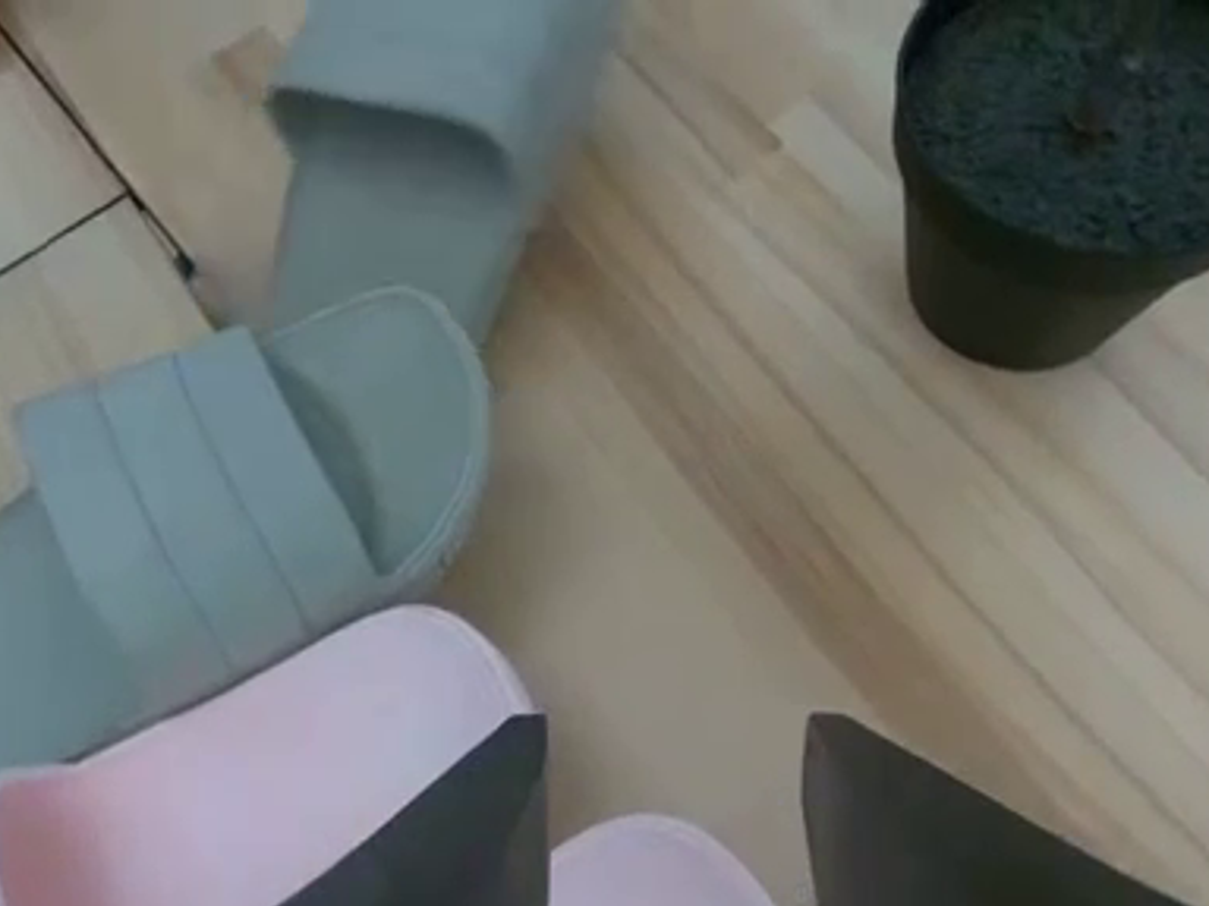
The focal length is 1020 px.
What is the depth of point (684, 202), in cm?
41.6
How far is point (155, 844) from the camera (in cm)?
28.5
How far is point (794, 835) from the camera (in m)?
0.34
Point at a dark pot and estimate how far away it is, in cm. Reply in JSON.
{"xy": [1024, 300], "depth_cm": 31.7}
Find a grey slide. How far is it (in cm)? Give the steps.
Location: (247, 504)
Opposite edges: (19, 409), (167, 711)
Apparent span = √((167 - 19)² + (711 - 409)²) = 336 px
Real span ≈ 9.8 cm
Depth = focal length · real span / apparent span = 1020 · 9.8 / 336 = 29.8 cm
